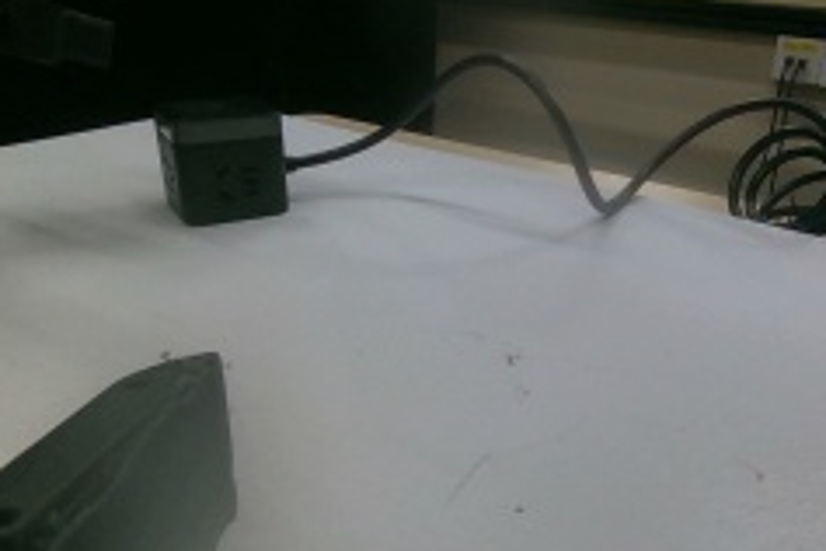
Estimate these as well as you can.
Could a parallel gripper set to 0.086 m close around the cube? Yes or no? Yes.
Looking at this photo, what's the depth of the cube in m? 0.405 m.
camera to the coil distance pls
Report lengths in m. 0.493 m.
